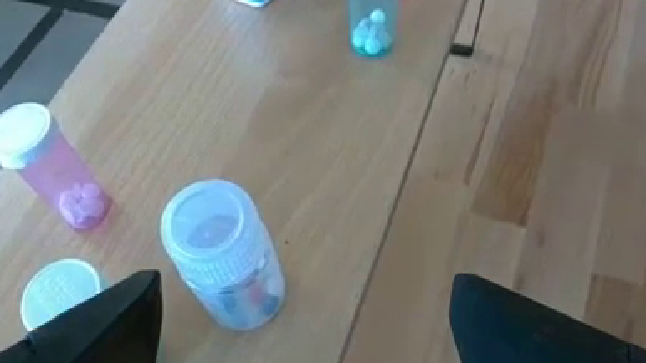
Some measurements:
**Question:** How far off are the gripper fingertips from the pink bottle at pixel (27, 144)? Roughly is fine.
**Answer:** Distance from the claw tips to the pink bottle at pixel (27, 144) is estimated at 14 cm.

